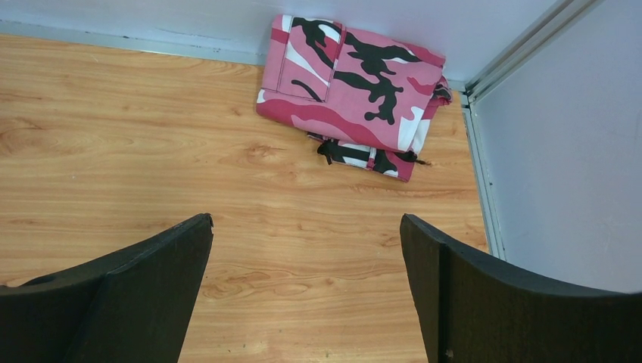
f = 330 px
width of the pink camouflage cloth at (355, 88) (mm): 255
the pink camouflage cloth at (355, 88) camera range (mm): 456
